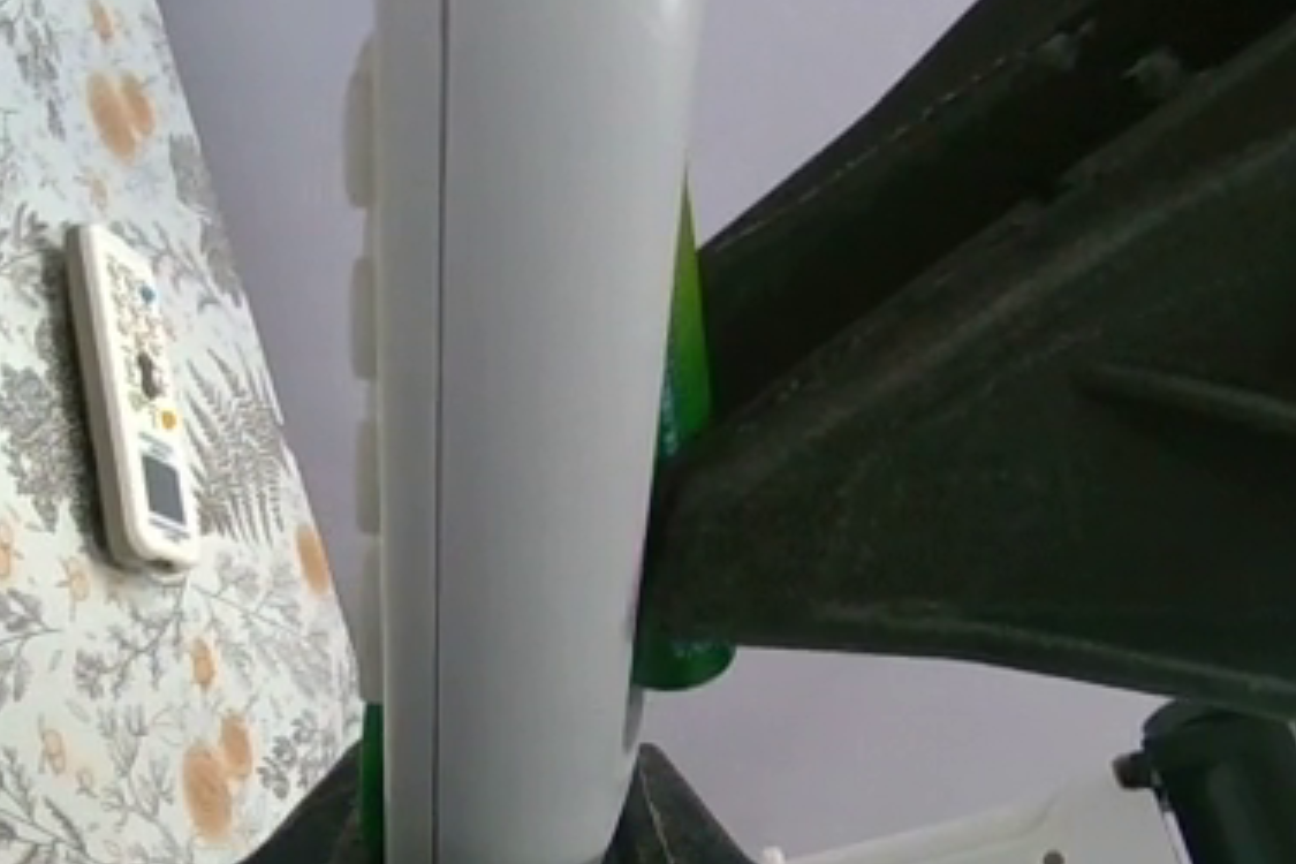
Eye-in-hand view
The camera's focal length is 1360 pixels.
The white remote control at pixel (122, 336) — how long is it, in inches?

around 5.3 in

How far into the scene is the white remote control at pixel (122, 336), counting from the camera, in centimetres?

around 50.5 cm

